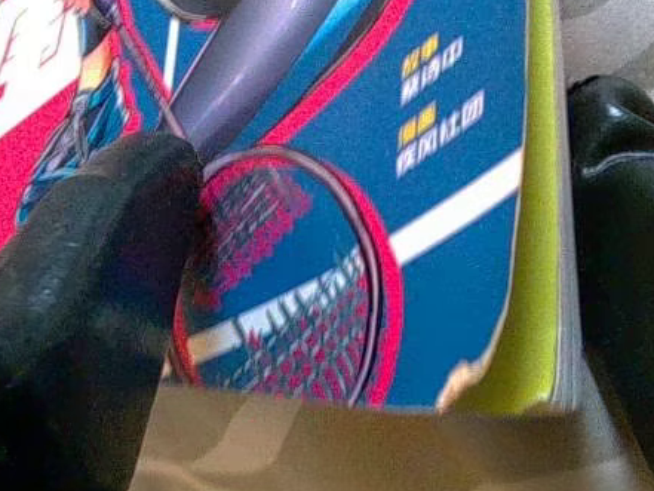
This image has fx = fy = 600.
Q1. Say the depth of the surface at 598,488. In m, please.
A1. I'd say 0.083 meters.

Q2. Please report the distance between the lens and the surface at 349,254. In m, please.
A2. It's roughly 0.085 meters from the lens.

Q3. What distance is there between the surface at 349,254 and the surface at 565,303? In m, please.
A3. Close to 0.030 meters.

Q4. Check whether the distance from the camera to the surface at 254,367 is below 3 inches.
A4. nope

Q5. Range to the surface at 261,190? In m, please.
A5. The depth is 0.100 meters.

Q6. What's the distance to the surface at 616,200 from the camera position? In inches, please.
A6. Roughly 2.8 inches from the viewpoint.

